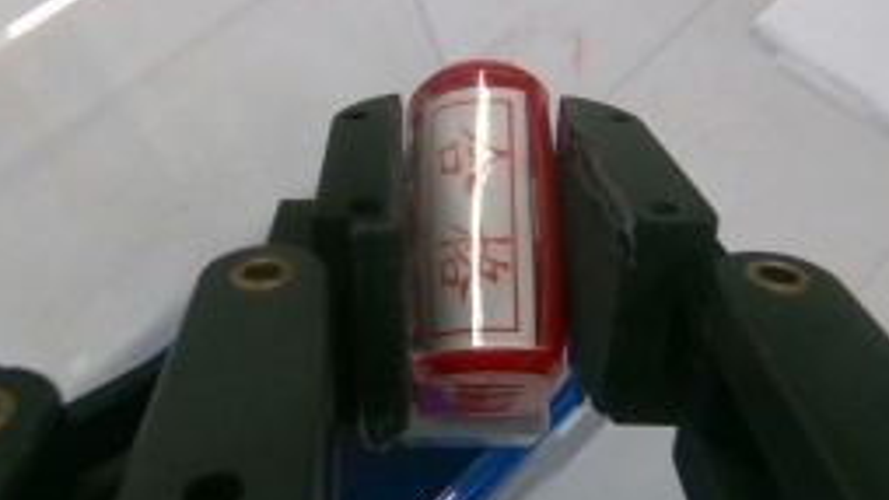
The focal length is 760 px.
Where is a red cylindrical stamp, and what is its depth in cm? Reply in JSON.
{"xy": [481, 155], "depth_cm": 10.5}
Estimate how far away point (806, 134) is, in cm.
23.3
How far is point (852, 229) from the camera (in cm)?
21.7
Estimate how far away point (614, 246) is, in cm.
8.6
